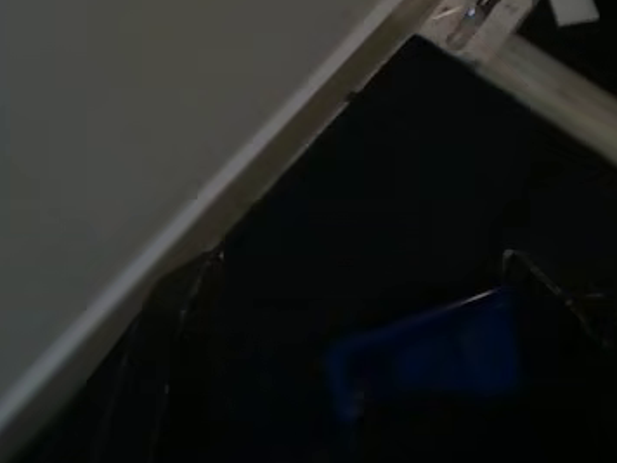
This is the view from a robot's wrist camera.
How far does point [84, 330] lie from the point of view of this shot? In cm, please. Round it. Answer in a sentence. Its depth is about 66 cm.
Check if point [25, 18] is closer to camera than point [376, 325]. yes
Between point [44, 349] and point [591, 255], what's the distance? In cm, please. Round it. Tell me briefly. About 53 cm, straight-line.
Distance of point [463, 117] from the lens? In cm, please. Round it. Answer in a sentence. The depth is 76 cm.
Tell me the distance from the viewpoint to point [44, 349]. In cm, please. Round it. Tell me briefly. Estimated at 64 cm.
